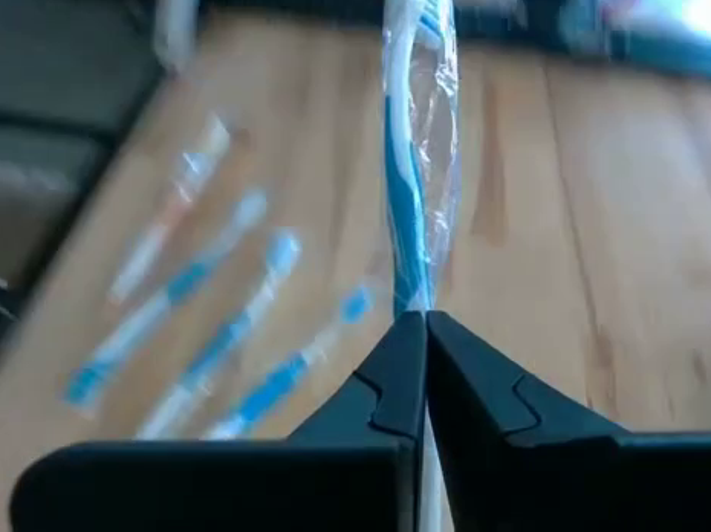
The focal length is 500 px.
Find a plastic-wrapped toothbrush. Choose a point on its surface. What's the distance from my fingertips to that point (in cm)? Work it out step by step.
Where the fingertips would meet: at (434, 336), depth: about 10.9 cm
Plastic-wrapped toothbrush: at (141, 323), depth: about 31.0 cm
Ahead = object depth - fingertip depth = 31.0 - 10.9 = 20.1 cm
Right of the fingertips: about -16.4 cm
Down from the fingertips: about 2.7 cm
Distance = sqrt(ahead^2 + right^2 + down^2) = sqrt(20.1^2 + (-16.4)^2 + 2.7^2) = 26.1 cm
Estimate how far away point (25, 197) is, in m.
0.364
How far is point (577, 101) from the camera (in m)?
0.511
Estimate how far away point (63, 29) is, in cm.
49.7
